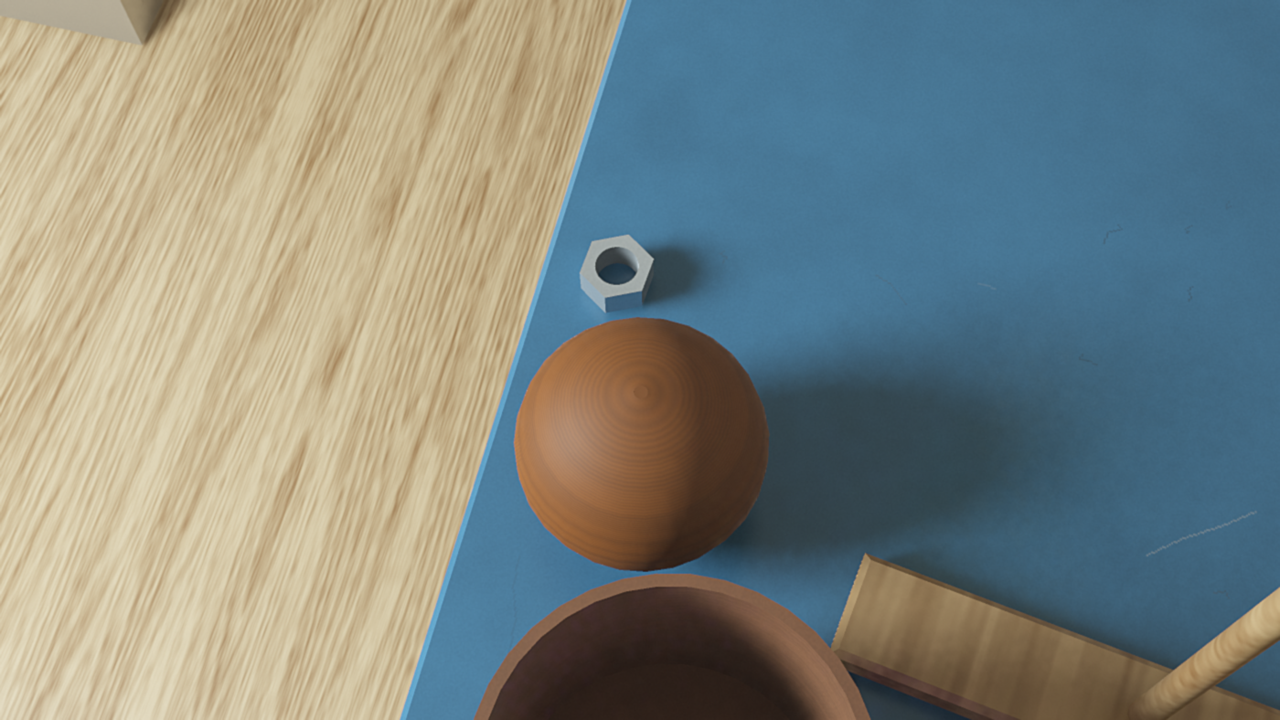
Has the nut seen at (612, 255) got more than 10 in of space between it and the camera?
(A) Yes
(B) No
A

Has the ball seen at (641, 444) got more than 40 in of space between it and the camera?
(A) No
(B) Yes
A

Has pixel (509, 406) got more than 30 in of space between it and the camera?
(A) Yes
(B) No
B

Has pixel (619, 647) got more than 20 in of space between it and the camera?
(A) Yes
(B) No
B

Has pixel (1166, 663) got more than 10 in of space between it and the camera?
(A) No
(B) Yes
B

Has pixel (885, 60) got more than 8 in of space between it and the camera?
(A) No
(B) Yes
B

